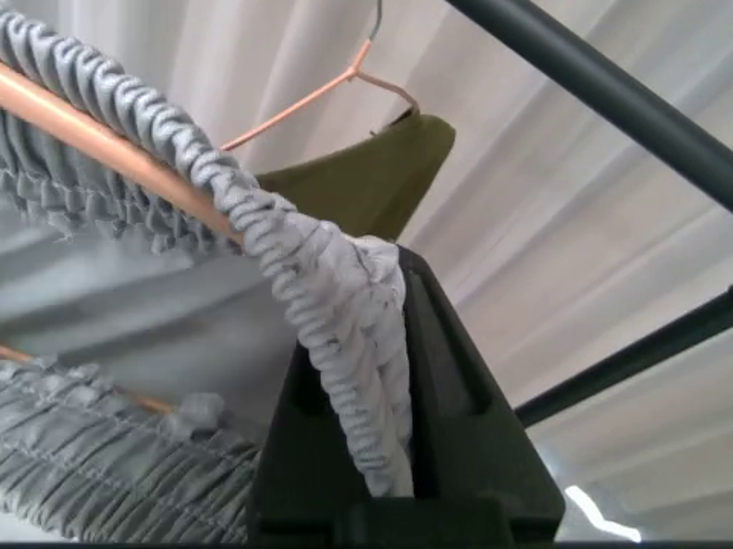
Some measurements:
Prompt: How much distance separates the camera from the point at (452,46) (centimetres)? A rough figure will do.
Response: About 92 cm.

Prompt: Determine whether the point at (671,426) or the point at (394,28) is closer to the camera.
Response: The point at (394,28).

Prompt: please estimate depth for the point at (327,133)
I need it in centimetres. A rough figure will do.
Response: About 115 cm.

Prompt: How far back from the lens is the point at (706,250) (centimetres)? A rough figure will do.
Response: About 98 cm.

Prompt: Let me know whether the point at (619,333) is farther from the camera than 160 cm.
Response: No.

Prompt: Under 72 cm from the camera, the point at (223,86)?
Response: No.

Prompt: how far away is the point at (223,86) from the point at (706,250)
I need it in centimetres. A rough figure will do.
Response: About 109 cm.

